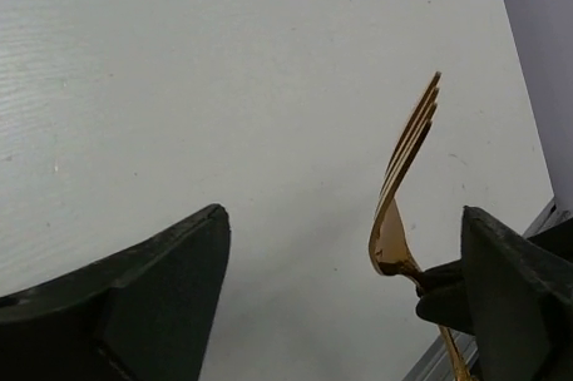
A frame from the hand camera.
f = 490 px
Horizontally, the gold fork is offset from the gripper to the right.
